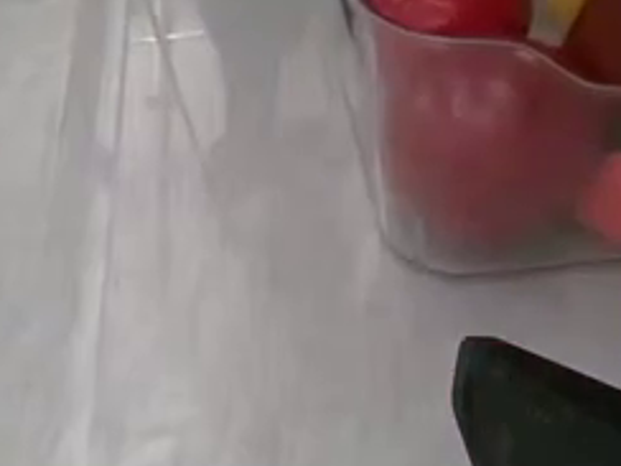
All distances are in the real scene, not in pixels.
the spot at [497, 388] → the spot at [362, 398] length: 179 mm
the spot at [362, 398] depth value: 278 mm
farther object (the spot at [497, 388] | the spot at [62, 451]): the spot at [62, 451]
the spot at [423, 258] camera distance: 311 mm
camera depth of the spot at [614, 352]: 289 mm
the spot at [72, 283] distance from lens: 313 mm
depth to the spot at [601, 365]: 286 mm
